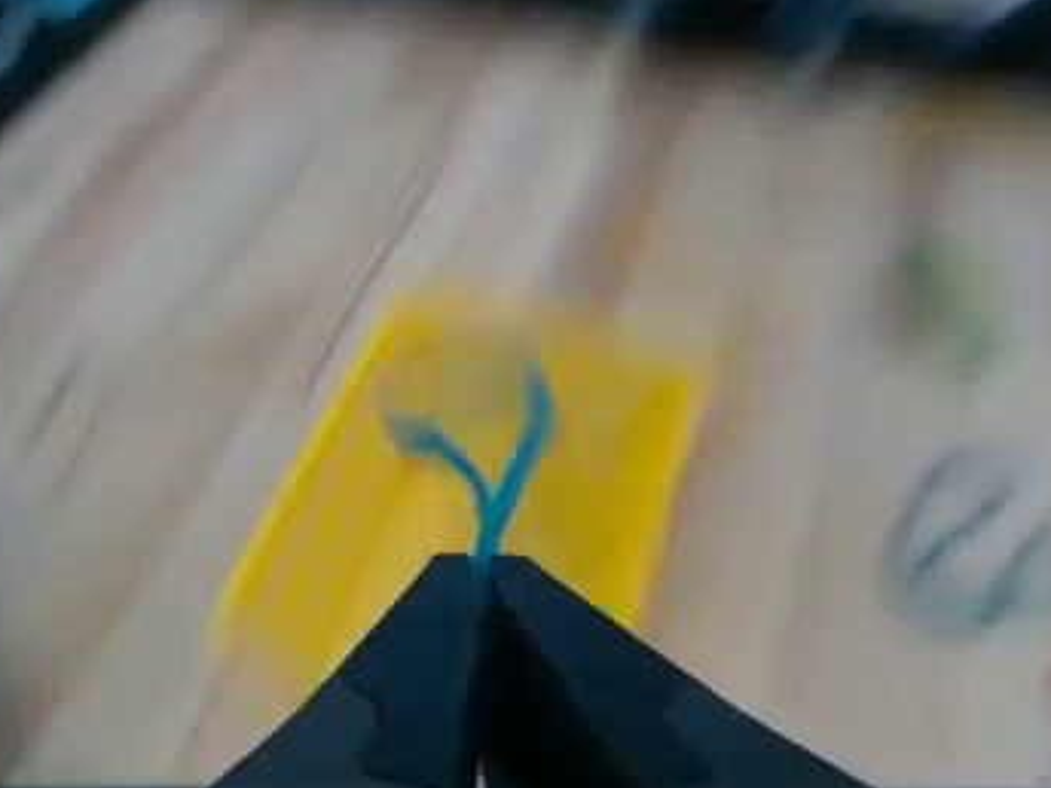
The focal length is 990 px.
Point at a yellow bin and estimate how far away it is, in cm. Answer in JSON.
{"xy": [371, 511], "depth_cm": 36.6}
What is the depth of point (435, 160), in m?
0.51
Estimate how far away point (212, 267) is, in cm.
46.6
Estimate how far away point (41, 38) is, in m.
0.58
